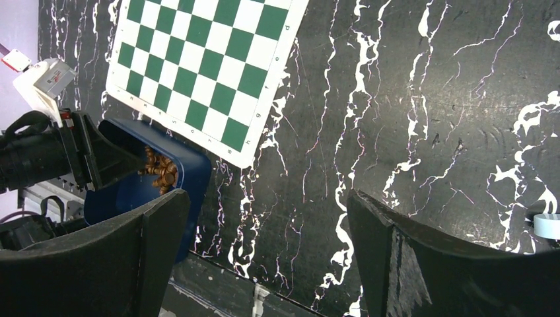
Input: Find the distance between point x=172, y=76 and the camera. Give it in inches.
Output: Around 17.0 inches.
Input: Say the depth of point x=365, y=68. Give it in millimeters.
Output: Around 303 millimeters.
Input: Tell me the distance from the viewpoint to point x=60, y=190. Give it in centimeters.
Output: Around 61.7 centimeters.
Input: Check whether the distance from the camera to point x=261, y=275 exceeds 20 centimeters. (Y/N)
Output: Y.
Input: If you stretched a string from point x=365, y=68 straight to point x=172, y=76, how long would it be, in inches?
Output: Around 11.3 inches.
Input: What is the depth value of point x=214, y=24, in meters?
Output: Around 0.389 meters.
